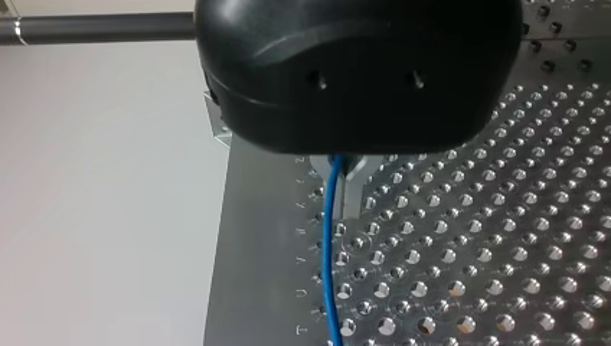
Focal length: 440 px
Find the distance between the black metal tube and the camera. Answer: Approx. 483 mm.
